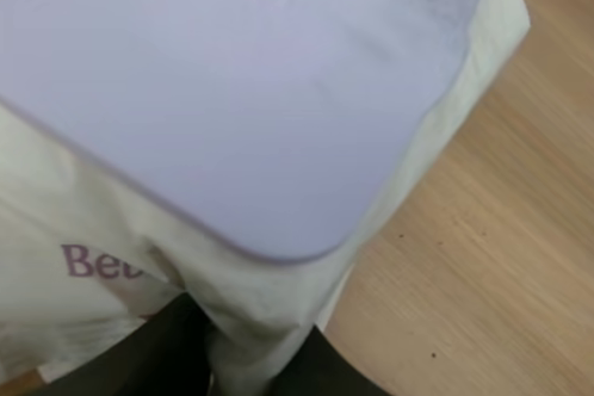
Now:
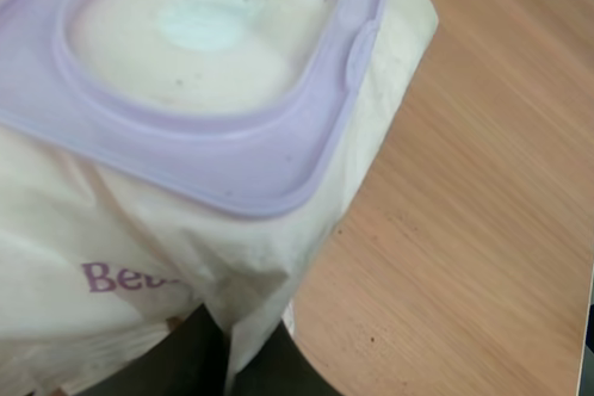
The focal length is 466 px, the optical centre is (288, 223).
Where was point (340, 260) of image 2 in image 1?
[400, 266]
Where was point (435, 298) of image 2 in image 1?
[504, 311]
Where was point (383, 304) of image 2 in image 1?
[446, 316]
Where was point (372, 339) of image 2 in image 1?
[433, 354]
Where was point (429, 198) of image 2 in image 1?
[500, 199]
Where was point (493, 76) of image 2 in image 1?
[573, 64]
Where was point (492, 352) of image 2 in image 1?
[565, 373]
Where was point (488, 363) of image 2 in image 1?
[561, 385]
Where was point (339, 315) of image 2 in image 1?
[398, 327]
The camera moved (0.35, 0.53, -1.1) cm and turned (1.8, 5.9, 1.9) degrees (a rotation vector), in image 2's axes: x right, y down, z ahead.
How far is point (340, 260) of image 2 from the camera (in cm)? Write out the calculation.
Match in image 1: (400, 266)
Lens distortion: small
Corrected for the turn = (400, 266) rotated by (-1.8, -5.9, -1.9) degrees = (352, 277)
Disparity in y = 277 - 260 = 17 px
Pixels from centre = 277 - 223 = 54 px
Depth = (focal length · move down - pixels from centre · move ahead) / disparity = (466 · 0.53 - 54 · (-1.1)) / 17 = (246.98 - (-59.4)) / 17 = 306.38 / 17 = 18.0 cm
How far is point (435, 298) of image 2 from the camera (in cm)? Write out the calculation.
Match in image 1: (504, 311)
Lens distortion: small
Corrected for the turn = (504, 311) rotated by (-1.8, -5.9, -1.9) degrees = (452, 316)
Disparity in y = 316 - 298 = 18 px
Pixels from centre = 316 - 223 = 93 px
Depth = (focal length · move down - pixels from centre · move ahead) / disparity = (466 · 0.53 - 93 · (-1.1)) / 18 = (246.98 - (-102.3)) / 18 = 349.28 / 18 = 19.4 cm
